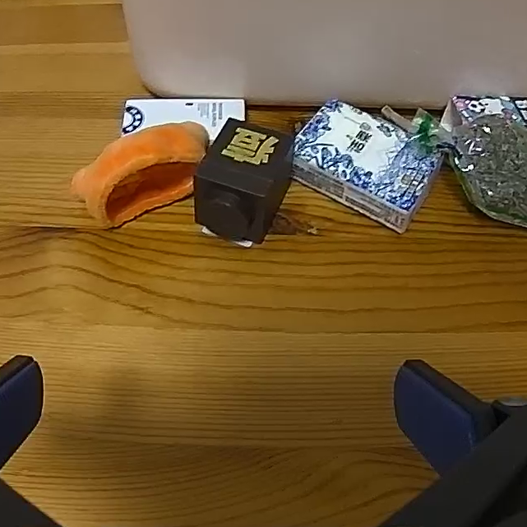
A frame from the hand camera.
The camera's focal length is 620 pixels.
Q: Counting pixel columns from the left edge, does the dark cube near (244, 174) sit in a higher-numbered column than the blue-white tissue pack?
A: no
Q: If a pan meant to centre the blue-white tissue pack went the right way but far too far, which edge of the view would the blue-white tissue pack drift toward, left or right?
A: left
